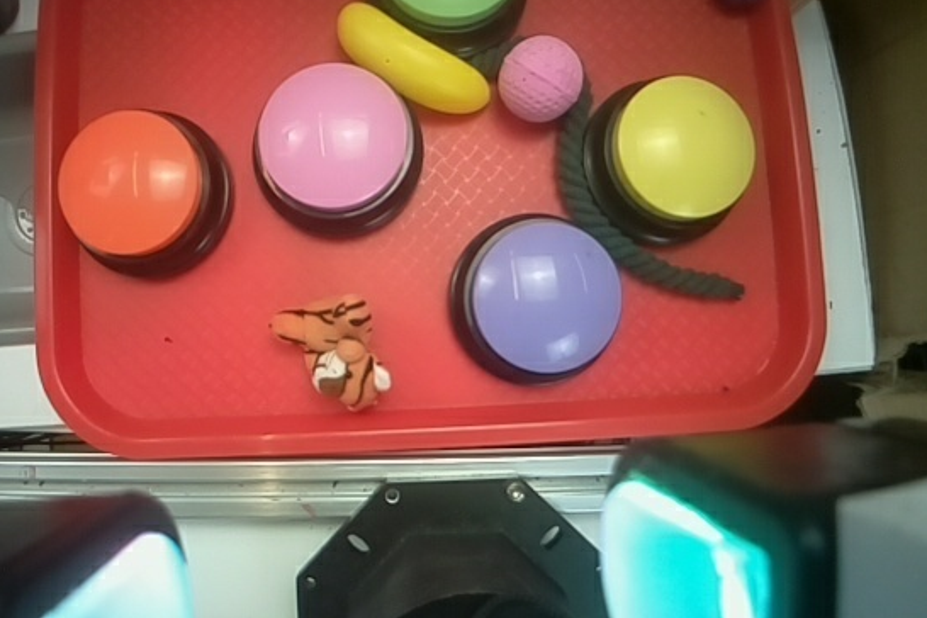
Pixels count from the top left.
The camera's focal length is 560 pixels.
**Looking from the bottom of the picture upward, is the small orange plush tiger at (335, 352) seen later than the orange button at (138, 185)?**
No

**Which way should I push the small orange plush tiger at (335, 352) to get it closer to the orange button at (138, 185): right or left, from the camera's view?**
Left

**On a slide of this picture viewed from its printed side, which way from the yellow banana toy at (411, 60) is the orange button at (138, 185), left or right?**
Left

